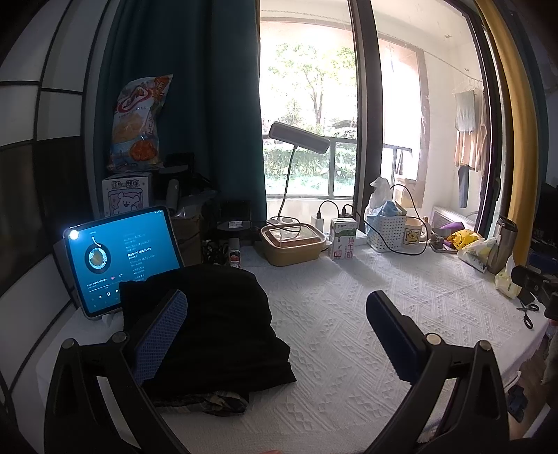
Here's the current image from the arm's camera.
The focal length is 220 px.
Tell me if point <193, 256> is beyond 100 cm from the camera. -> nope
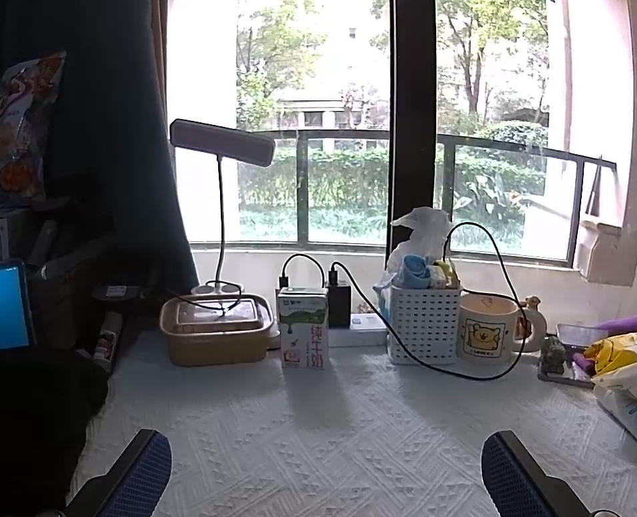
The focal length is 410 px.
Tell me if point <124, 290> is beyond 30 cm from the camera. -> yep
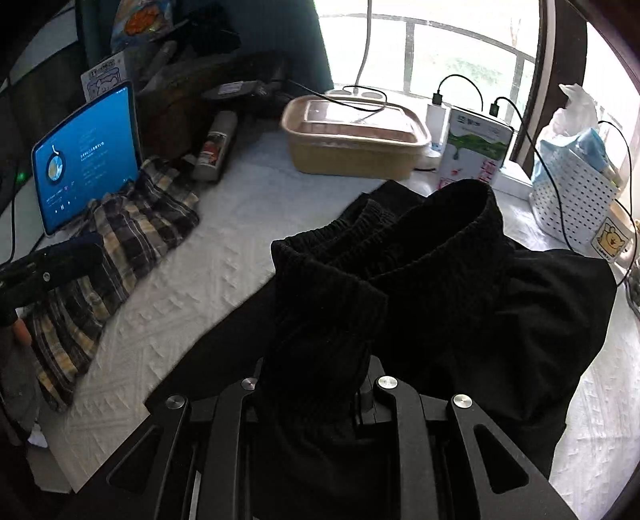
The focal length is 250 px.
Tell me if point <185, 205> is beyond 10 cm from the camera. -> yep
